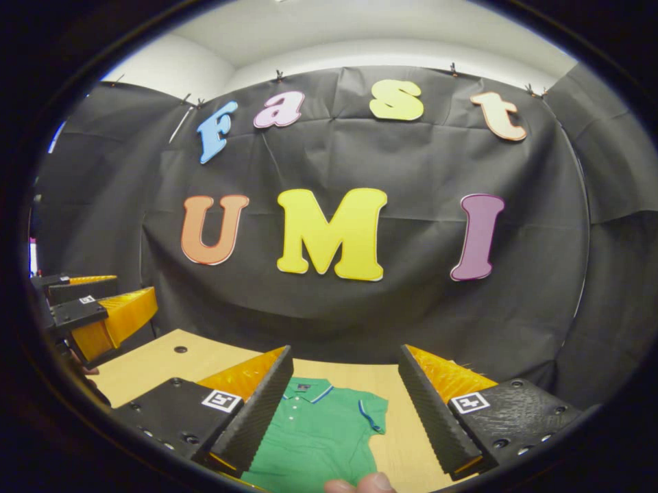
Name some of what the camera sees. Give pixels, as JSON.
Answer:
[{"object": "bench", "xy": [147, 363]}]

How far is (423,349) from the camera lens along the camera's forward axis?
64.9cm

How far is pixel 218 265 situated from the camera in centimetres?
74.9

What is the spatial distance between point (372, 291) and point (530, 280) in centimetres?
58.5

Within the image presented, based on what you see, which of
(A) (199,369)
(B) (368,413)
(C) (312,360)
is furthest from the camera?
(C) (312,360)

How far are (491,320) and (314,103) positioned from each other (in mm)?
1146

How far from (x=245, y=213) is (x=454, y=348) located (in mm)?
943

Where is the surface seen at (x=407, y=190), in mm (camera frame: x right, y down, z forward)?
(240, -198, 631)

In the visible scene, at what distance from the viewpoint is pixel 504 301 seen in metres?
0.550

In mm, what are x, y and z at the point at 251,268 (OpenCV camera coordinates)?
(-275, 87, 739)

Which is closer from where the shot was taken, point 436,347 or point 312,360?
point 436,347

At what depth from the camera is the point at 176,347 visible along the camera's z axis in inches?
22.19

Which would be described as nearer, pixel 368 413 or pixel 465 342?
pixel 368 413

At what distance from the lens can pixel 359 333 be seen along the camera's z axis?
2.267 feet

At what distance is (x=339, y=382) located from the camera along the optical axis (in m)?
0.539

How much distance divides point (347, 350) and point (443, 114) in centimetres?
106.6

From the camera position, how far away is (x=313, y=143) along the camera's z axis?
0.700 meters

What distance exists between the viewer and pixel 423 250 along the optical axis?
614 mm
